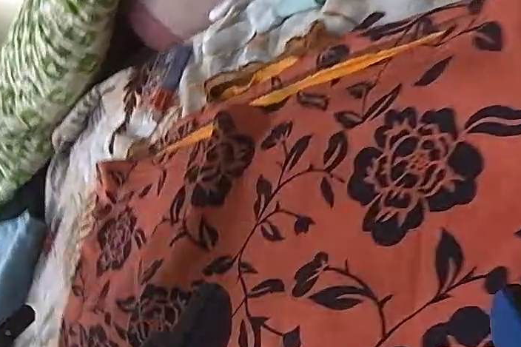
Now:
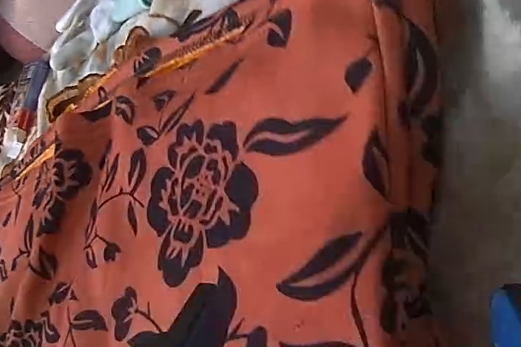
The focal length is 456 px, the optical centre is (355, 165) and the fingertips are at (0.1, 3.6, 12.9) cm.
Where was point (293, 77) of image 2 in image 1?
[509, 75]
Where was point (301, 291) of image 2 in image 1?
out of view
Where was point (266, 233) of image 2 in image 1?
[495, 195]
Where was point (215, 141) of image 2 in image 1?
[431, 125]
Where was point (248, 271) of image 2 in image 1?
[476, 227]
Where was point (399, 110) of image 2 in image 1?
out of view
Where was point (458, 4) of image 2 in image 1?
out of view
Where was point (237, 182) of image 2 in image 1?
[460, 157]
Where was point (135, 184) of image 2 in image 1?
[333, 162]
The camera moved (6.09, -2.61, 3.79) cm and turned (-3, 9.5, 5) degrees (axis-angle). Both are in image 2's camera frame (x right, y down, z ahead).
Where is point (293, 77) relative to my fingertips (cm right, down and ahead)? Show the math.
Same point in image 1: (509, 75)
Lens distortion: too large to triangulate
Depth ≈ 17.3 cm
Right of the camera = (x - centre x) × depth / focal length = (293 - 355) × 17.3 / 456 = -2.4 cm
Down from the camera = (y - centre y) × depth / focal length = (77 - 165) × 17.3 / 456 = -3.3 cm
Offset = (right, down, depth) - fingertips = (-2.4, -3.3, 17.3) - (0.1, 3.6, 12.9) = (-2.5, -6.9, 4.4) cm
Is that point where the fingertips would close? no
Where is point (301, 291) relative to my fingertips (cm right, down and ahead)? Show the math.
Same point in image 1: out of view, so can't triangulate
Depth ≈ 13.5 cm
Right of the camera ≈ -1.6 cm
Down from the camera ≈ 3.9 cm
Offset = (right, down, depth) - fingertips = (-1.6, 3.9, 13.5) - (0.1, 3.6, 12.9) = (-1.7, 0.3, 0.6) cm
Is that point where the fingertips would close? maybe
